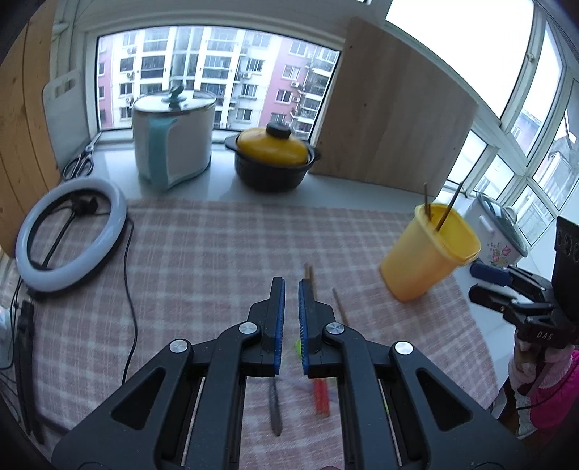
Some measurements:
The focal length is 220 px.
- depth of the yellow-lidded black pot at pixel (273, 159): 38.9 cm
- the cup at pixel (427, 253) z distance from camera: 27.1 cm
- depth reading for the spot at pixel (168, 332): 21.6 cm
- the spot at pixel (285, 179) camera depth: 41.9 cm
- the wooden board at pixel (391, 109) depth value: 46.4 cm
- range to the spot at pixel (384, 112): 47.0 cm
- the red utensil at pixel (320, 396) distance from lens: 20.7 cm
